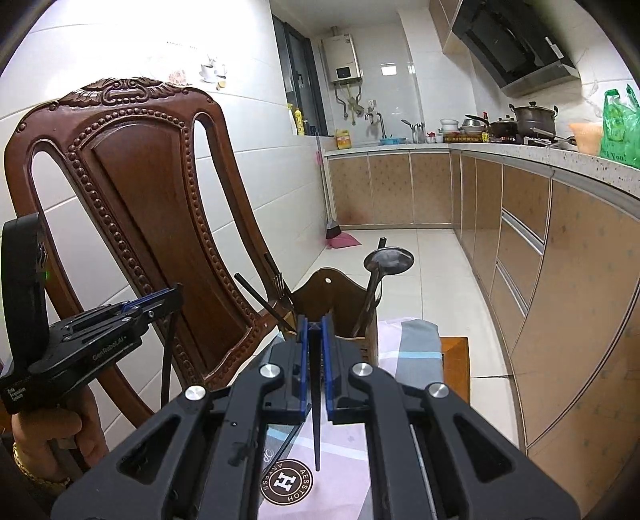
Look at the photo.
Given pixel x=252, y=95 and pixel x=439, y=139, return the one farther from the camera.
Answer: pixel x=439, y=139
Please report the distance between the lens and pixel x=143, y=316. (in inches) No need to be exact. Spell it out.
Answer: five inches
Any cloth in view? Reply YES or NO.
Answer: YES
